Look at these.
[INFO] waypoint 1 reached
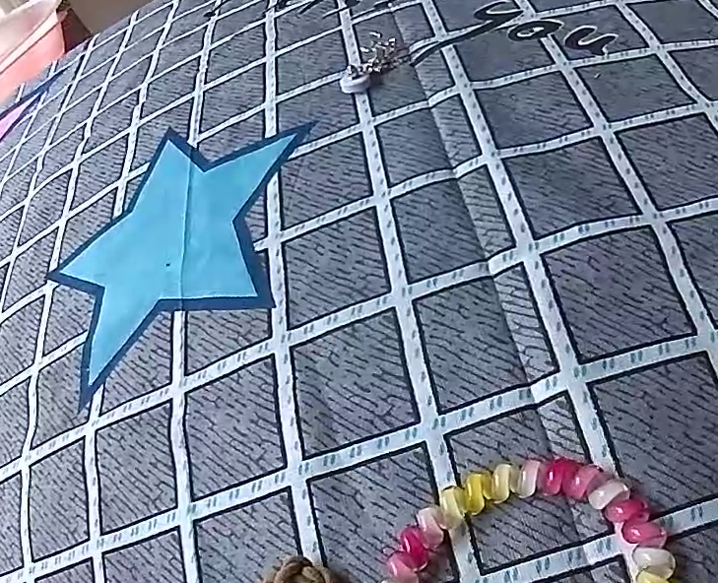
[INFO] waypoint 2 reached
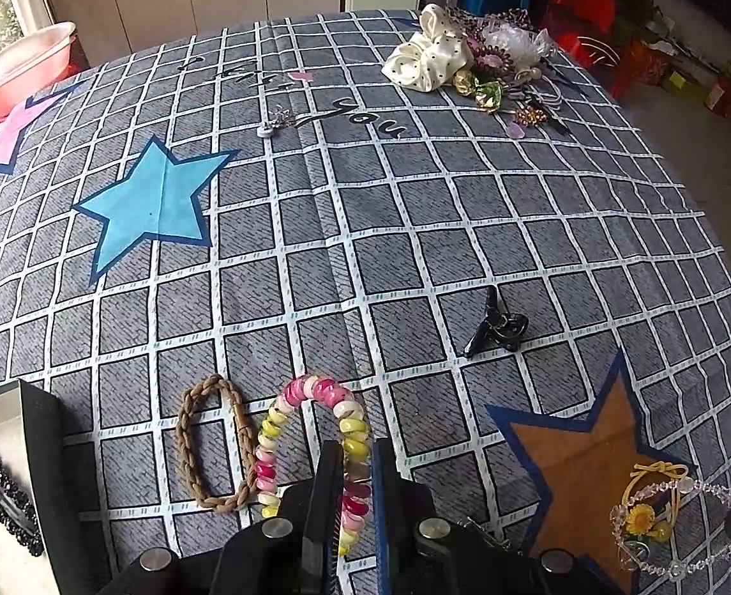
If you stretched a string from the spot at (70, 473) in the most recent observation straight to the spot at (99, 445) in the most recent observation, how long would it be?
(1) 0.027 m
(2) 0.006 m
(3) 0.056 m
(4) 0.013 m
(1)

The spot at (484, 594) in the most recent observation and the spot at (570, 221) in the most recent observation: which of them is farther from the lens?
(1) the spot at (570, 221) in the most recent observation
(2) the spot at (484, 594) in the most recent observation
(1)

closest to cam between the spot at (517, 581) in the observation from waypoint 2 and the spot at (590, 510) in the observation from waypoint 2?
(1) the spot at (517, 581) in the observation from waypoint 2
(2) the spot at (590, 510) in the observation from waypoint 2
(1)

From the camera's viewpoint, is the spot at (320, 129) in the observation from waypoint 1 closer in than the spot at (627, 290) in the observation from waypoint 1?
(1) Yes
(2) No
(2)

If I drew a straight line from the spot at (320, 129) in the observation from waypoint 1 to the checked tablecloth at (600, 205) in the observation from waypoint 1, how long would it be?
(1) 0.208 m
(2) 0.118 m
(2)

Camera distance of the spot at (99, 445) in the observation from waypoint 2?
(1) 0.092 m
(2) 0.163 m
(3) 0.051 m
(2)

